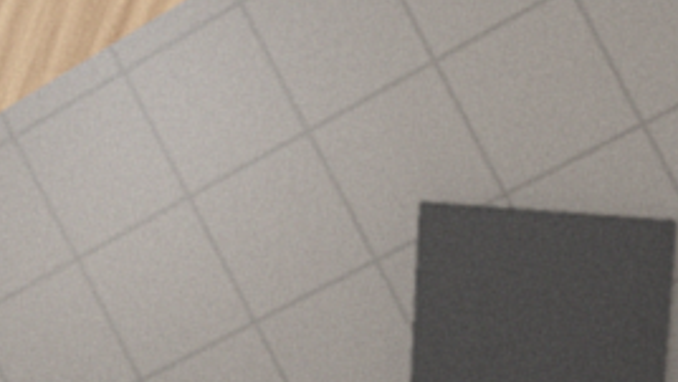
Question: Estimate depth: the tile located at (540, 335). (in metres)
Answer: 0.146 m

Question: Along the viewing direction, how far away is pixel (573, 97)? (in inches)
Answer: 5.5 in

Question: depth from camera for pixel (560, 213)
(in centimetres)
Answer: 14.2 cm

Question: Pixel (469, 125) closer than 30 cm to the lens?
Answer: yes

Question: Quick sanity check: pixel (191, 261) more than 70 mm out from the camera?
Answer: yes

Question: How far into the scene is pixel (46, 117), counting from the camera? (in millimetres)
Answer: 174 mm

